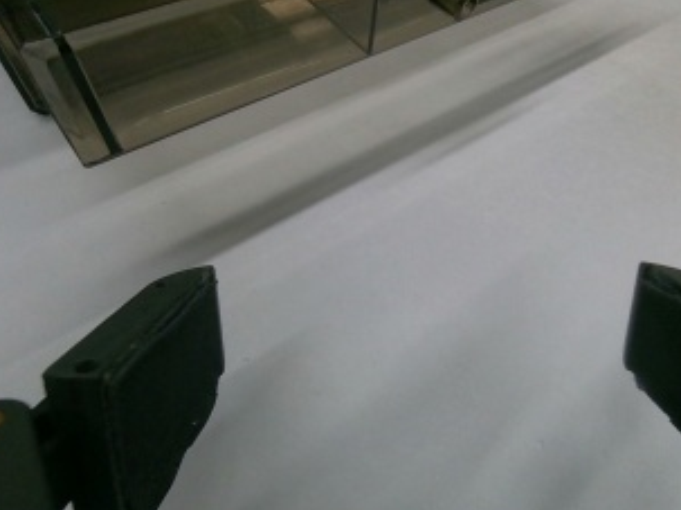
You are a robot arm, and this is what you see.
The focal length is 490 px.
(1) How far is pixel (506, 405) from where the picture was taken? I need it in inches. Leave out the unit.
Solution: 4.6
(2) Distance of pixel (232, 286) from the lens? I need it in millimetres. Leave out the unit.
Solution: 134
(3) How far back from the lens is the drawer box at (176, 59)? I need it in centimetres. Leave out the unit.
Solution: 10.5
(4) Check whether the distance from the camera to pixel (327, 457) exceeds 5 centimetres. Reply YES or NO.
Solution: YES.
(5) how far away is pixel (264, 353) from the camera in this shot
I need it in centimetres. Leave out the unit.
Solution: 12.3
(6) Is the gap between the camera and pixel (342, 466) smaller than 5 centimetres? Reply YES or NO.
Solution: NO.
